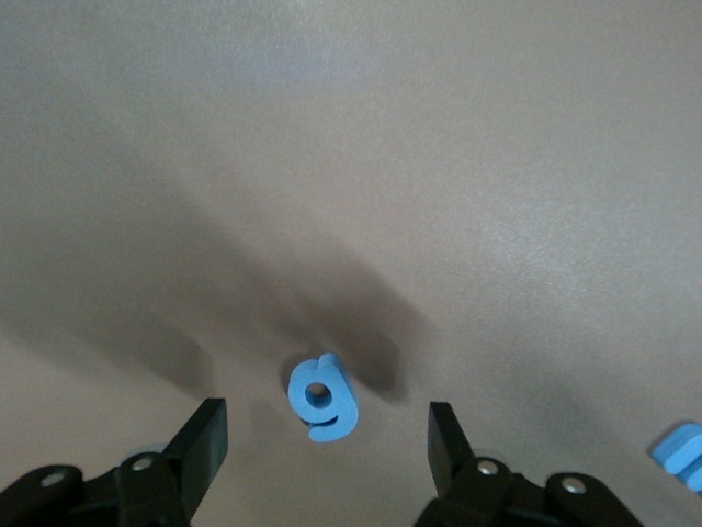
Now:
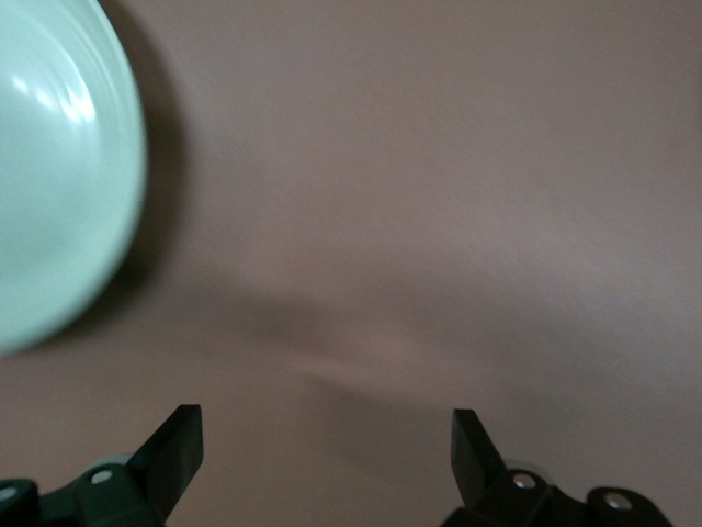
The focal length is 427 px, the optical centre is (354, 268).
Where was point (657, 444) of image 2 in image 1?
out of view
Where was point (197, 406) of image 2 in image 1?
on the gripper
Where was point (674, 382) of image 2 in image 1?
out of view
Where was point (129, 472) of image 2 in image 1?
on the gripper
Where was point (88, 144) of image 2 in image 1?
out of view
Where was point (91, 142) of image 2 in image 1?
out of view
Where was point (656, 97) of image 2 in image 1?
out of view
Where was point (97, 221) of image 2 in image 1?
out of view
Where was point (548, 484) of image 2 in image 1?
on the gripper
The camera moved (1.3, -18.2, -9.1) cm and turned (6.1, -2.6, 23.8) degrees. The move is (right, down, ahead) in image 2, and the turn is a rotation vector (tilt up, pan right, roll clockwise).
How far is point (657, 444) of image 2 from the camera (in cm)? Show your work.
In image 1: out of view, so can't triangulate
Estimated depth ≈ 24.0 cm
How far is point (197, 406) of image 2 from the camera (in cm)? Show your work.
In image 1: it moves with the camera, so can't triangulate
Estimated depth ≈ 14.8 cm
